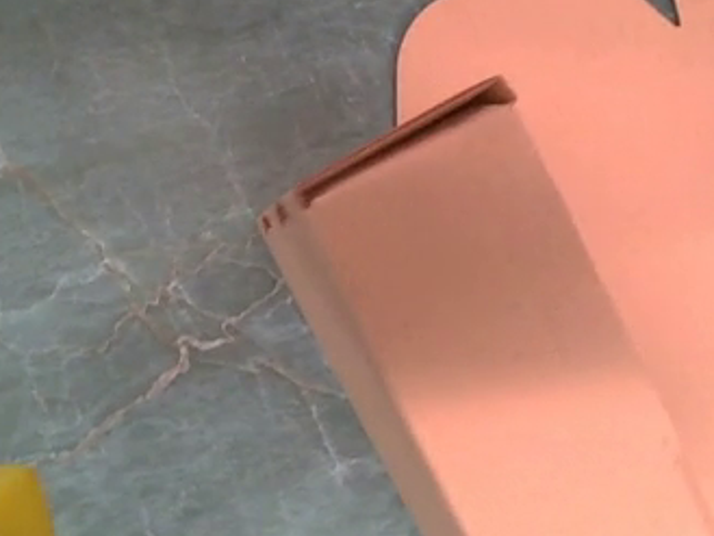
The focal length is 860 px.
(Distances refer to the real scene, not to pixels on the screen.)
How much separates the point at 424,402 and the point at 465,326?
0.045 feet

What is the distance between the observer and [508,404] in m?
0.14

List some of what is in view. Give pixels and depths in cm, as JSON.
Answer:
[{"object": "paper box", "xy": [495, 385], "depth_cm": 13.9}]

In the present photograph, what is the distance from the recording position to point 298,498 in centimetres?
24.1

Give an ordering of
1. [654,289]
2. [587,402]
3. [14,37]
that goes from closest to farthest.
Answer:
[587,402]
[14,37]
[654,289]

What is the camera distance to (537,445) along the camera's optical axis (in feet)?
0.46

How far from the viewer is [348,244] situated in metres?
0.14

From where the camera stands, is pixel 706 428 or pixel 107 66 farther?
pixel 706 428

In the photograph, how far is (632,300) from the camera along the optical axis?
0.25 meters

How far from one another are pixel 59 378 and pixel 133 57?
0.09m

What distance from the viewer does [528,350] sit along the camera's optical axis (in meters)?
0.14

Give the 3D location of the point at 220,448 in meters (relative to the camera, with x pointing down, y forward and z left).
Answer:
(0.047, 0.238, 0.036)

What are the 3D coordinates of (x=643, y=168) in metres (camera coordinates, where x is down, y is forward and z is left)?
(-0.030, 0.252, -0.088)

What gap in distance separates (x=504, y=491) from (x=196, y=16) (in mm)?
155

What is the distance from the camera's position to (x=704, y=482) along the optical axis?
0.26 metres

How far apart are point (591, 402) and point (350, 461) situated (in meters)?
0.11

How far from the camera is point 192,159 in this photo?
0.23 m

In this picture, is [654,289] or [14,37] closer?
[14,37]
